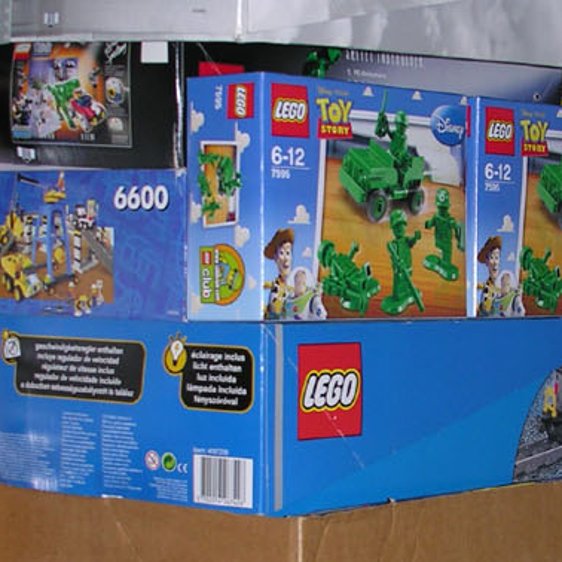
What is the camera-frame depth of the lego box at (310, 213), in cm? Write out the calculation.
Opposite edges: (187, 196), (467, 196)
Actual size across the line of sight ≈ 17.2 cm
Size in the image = 467 − 187 = 280 px
Focal length ≈ 2050 px
Depth = focal length × actual size / size in the image = 2050 × 17.2 / 280 = 125.9 cm
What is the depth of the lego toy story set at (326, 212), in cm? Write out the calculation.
Opposite edges: (186, 197), (466, 197)
Actual size across the line of sight ≈ 17.2 cm
Size in the image = 466 − 186 = 280 px
Depth = focal length × actual size / size in the image = 2050 × 17.2 / 280 = 125.9 cm
